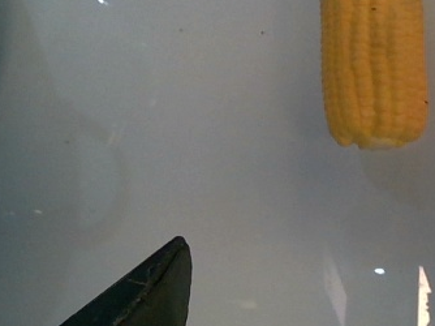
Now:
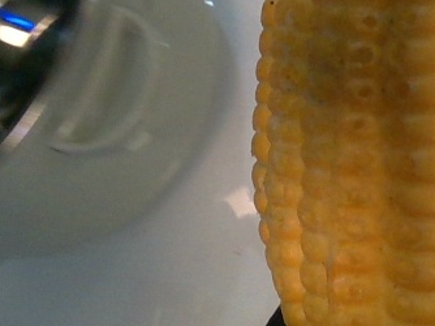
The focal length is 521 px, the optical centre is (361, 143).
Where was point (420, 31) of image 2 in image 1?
moved
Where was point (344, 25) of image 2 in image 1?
moved
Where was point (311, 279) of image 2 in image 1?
moved
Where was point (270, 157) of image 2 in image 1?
moved
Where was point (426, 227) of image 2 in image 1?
moved
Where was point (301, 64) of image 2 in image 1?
moved
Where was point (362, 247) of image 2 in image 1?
moved
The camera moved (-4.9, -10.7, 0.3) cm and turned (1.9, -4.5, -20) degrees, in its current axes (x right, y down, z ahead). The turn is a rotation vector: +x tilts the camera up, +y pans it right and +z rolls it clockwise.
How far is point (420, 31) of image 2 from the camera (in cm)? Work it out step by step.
In image 1: it moved, so can't triangulate
Depth ≈ 6.1 cm
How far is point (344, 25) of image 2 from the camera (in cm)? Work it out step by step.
In image 1: it moved, so can't triangulate
Depth ≈ 6.4 cm
